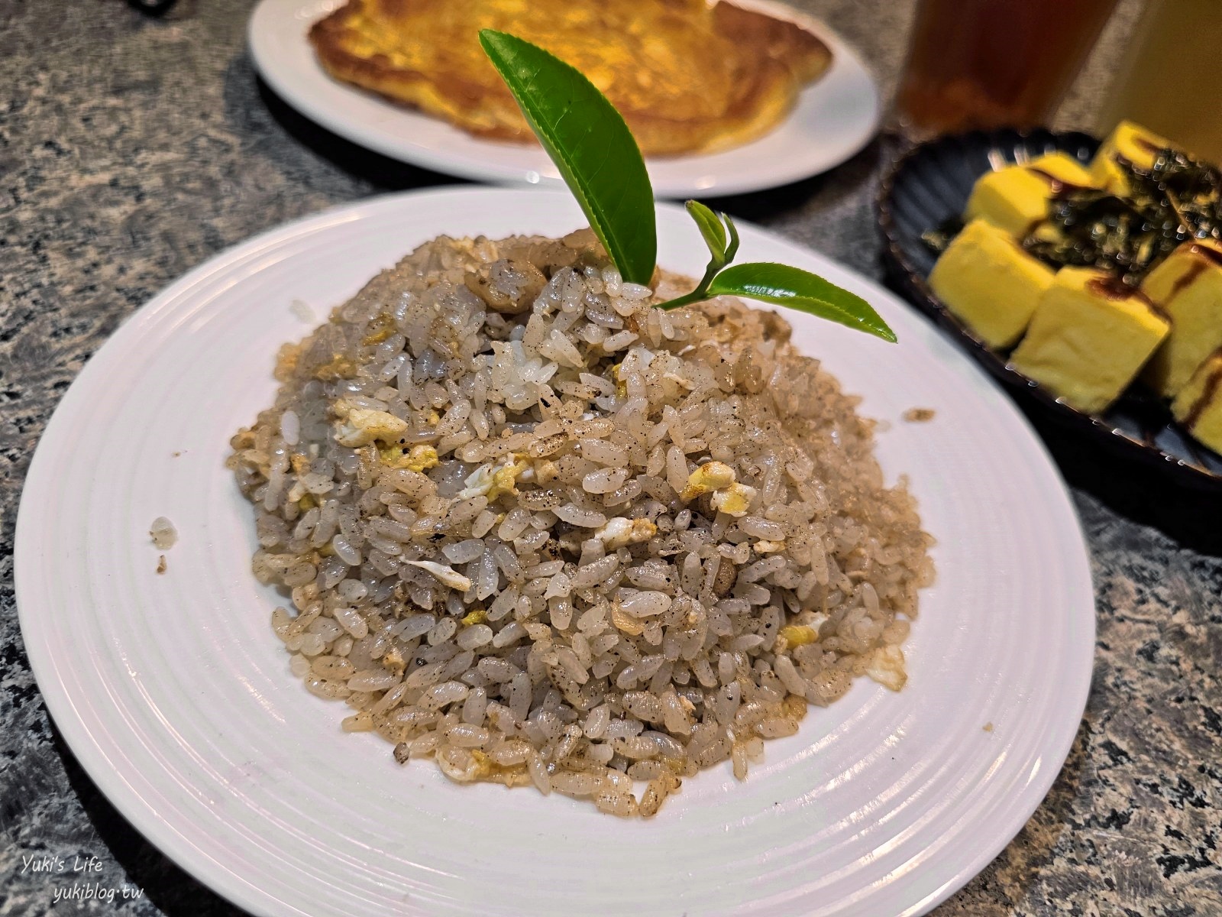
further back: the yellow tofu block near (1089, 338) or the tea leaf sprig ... the yellow tofu block
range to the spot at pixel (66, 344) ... 0.256 meters
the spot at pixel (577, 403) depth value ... 0.208 meters
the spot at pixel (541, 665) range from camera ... 0.198 meters
